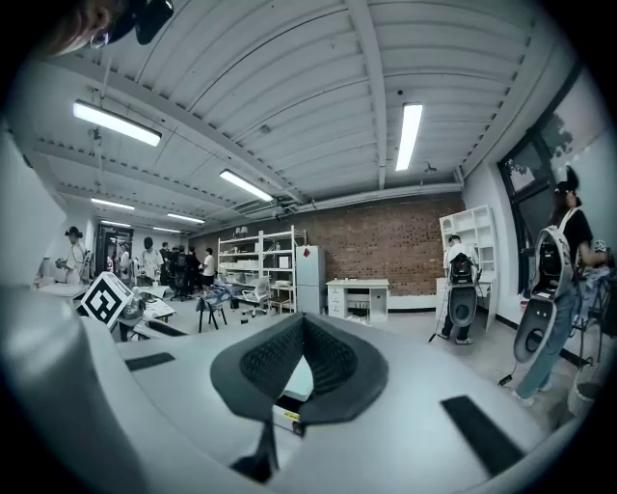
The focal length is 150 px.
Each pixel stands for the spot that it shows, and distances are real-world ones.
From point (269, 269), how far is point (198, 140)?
2.974m

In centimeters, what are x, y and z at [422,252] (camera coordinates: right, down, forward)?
(251.9, 19.9, 265.1)

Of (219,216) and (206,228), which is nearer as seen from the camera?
(219,216)

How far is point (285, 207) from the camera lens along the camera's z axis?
3.745 meters

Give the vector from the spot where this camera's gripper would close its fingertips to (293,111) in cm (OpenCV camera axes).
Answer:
(-13.8, -163.6, 129.5)

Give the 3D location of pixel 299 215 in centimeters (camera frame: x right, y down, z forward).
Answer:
(-17.9, -77.1, 405.2)

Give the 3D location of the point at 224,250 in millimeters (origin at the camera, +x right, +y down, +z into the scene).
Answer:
(-3152, 283, 5219)

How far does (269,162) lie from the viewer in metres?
2.379

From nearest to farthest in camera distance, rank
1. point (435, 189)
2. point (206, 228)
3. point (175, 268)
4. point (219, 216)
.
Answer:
point (435, 189) < point (175, 268) < point (219, 216) < point (206, 228)

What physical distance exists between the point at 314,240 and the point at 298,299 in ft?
5.006

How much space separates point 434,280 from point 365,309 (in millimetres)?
1635

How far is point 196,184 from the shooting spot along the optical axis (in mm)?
2804

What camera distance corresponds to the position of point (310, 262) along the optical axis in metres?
3.073

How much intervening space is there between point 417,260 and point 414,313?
114.4cm

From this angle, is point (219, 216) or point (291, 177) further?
point (219, 216)

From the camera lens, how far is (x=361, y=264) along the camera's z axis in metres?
3.220

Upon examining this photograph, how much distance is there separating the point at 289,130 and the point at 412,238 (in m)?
3.113

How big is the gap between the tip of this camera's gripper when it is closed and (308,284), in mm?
3046

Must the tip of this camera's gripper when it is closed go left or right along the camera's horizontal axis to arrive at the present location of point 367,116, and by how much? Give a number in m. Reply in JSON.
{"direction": "right", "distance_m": 0.790}

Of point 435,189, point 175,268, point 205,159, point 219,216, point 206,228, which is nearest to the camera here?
point 205,159

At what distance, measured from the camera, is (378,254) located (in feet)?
10.079

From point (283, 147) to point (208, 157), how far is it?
52.66 inches

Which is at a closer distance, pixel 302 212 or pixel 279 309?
pixel 279 309

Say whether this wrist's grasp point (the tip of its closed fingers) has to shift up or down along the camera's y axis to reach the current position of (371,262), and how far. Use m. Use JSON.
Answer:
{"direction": "down", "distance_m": 0.396}

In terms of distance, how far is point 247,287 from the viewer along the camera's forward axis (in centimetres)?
395.4

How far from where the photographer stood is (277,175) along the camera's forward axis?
9.059 ft

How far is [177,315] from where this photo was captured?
2527 mm
